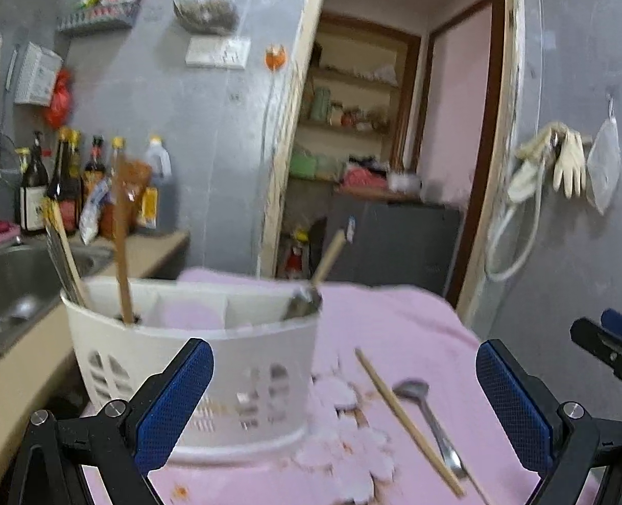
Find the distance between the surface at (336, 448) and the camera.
23.0 centimetres.
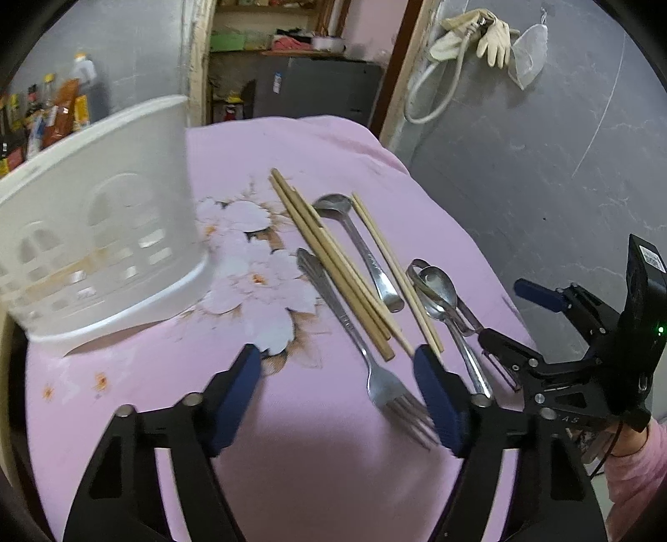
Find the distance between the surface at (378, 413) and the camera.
14.3 centimetres.
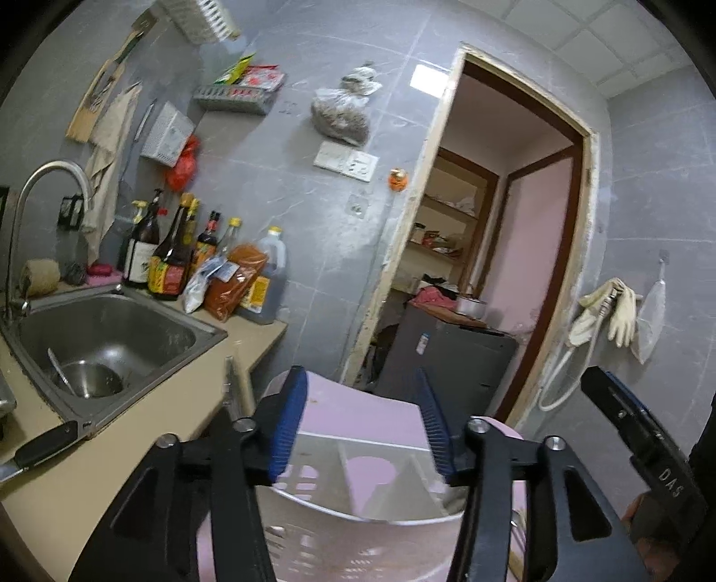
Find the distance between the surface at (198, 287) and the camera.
57.7 centimetres.
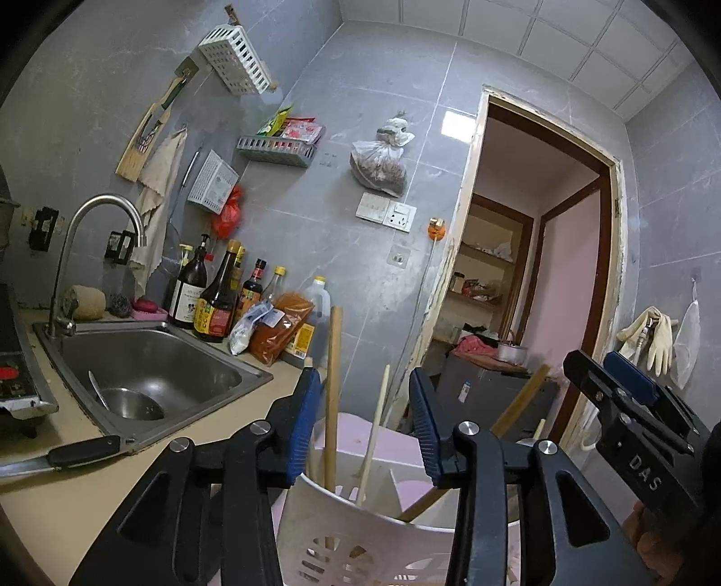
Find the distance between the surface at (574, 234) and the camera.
131.7 centimetres.
